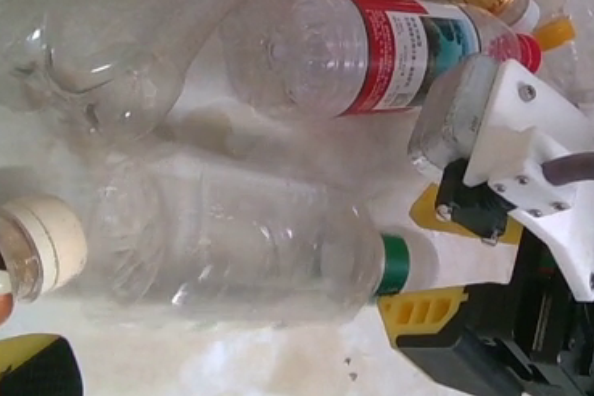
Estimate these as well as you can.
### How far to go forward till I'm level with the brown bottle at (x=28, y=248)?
3.6 inches

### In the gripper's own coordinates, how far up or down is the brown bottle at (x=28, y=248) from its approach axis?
1.7 inches down

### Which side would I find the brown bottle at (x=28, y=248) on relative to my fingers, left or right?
left

